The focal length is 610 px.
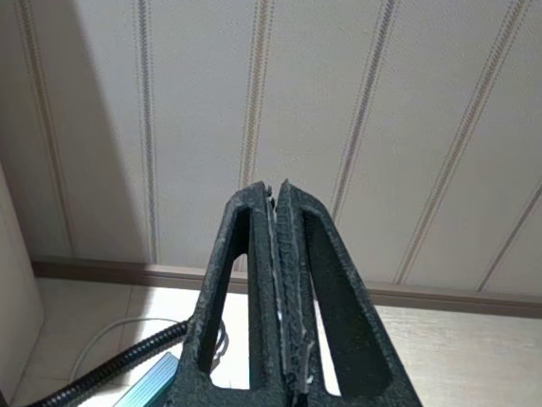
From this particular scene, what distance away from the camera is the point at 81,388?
796 millimetres

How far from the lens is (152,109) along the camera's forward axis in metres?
0.721

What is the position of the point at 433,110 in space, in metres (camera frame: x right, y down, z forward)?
(0.177, -0.103, 0.698)

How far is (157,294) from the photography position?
0.950 meters

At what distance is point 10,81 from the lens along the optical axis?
2.281 ft

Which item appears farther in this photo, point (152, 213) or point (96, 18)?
point (152, 213)

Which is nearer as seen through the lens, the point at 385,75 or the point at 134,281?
the point at 385,75

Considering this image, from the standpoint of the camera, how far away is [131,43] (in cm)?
65.6

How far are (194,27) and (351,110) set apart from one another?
19.9 centimetres

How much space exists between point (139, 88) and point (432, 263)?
486 millimetres

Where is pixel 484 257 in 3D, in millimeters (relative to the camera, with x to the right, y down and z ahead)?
(297, 77, 884)

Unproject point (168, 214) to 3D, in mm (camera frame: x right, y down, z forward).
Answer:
(-151, 17, 863)

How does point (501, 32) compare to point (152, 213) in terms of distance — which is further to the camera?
point (152, 213)

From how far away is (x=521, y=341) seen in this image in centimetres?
92.7

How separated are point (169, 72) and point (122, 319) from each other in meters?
0.415

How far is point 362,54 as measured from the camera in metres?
0.652

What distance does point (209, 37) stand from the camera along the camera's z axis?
2.121 ft

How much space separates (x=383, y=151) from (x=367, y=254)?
0.198m

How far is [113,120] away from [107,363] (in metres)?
0.342

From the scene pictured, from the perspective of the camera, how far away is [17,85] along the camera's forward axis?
0.700 m

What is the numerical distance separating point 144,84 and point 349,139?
0.818 ft
